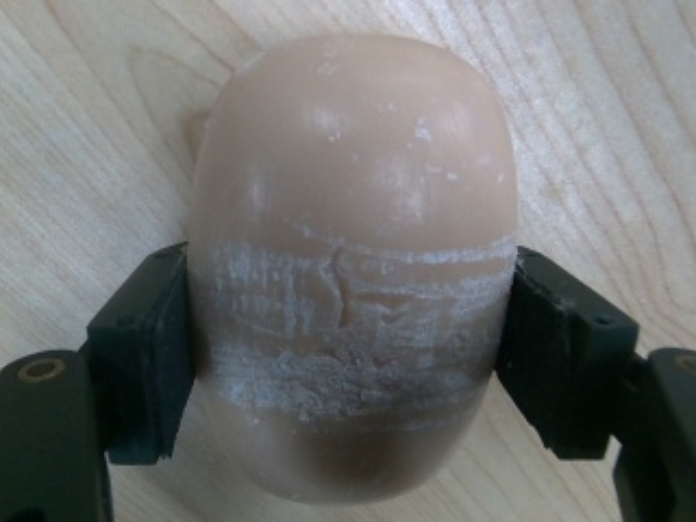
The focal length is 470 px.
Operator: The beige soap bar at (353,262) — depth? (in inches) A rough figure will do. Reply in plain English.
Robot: Approximately 3in.
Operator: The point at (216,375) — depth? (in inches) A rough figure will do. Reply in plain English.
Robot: Approximately 3in.
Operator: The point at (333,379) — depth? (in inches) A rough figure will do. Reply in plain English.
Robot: Approximately 3in.
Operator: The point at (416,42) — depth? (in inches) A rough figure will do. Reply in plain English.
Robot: Approximately 3in.
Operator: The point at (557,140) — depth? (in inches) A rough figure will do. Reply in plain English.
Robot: Approximately 4in.
